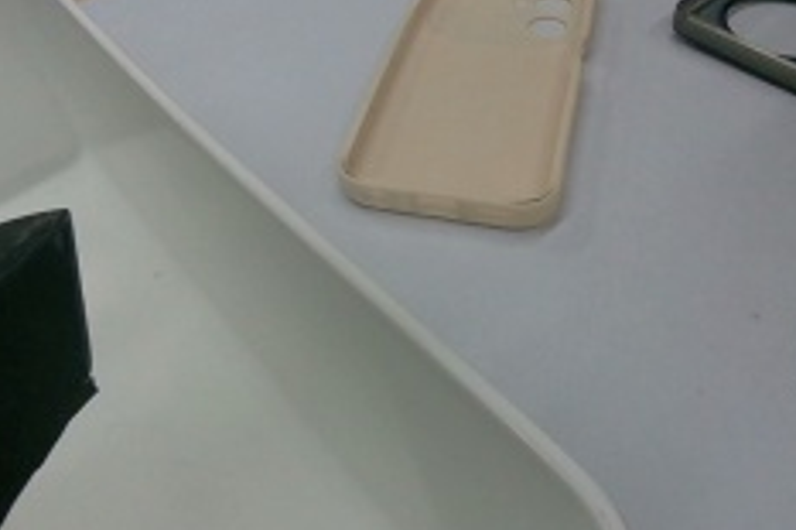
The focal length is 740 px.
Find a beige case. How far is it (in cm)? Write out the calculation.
Location: (459, 138)
Edges: (384, 72), (572, 105)
Span in pixels = √((572 - 384)² + (105 - 72)²) = 191 px
Real span ≈ 8.1 cm
Depth = focal length · real span / span in pixels = 740 · 8.1 / 191 = 31.4 cm
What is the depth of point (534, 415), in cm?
20.5
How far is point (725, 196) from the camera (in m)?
0.261
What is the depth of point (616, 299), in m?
0.232
